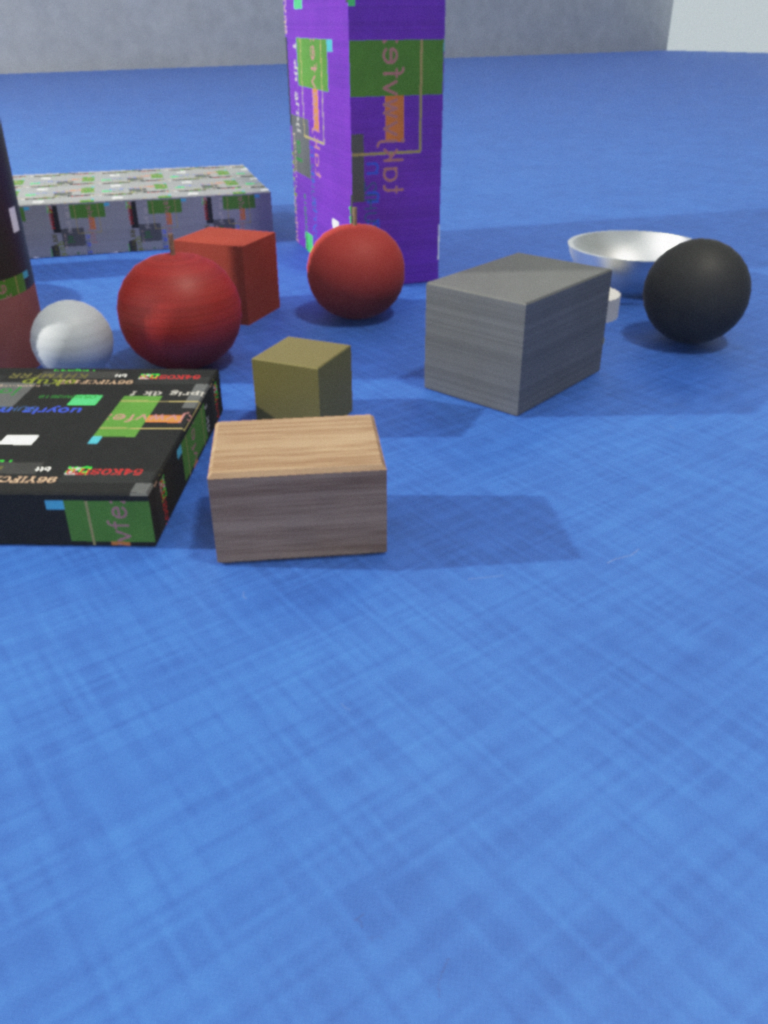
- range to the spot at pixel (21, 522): 29.6cm
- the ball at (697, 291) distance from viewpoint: 44.7cm
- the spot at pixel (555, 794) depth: 20.3cm
